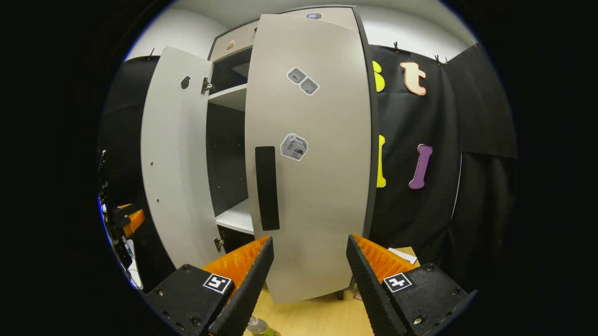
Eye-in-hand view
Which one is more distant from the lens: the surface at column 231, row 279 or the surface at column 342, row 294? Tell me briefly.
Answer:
The surface at column 342, row 294, by depth.
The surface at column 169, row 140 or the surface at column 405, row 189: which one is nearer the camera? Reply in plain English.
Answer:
The surface at column 169, row 140, by the look of it.
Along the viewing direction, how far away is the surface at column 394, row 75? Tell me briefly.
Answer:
80.8 centimetres, roughly.
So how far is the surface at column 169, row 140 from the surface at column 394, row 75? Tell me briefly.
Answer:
approx 128.4 centimetres
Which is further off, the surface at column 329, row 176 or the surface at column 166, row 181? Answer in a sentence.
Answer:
It would be the surface at column 166, row 181.
